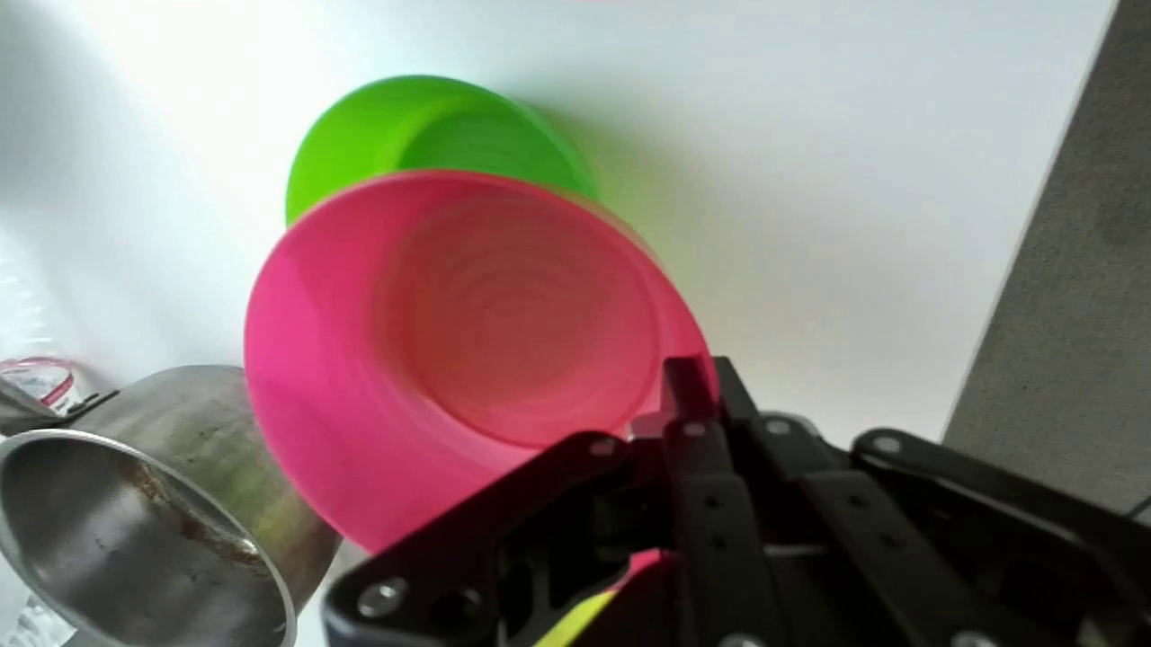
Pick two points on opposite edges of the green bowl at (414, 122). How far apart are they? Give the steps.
Physical size ≈ 8.9 cm
Edge pixels: (297, 154), (560, 133)
Apparent size = √((560 − 297)² + (154 − 133)²) = 264 px
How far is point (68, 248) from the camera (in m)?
0.323
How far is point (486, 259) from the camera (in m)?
0.192
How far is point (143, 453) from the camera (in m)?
0.260
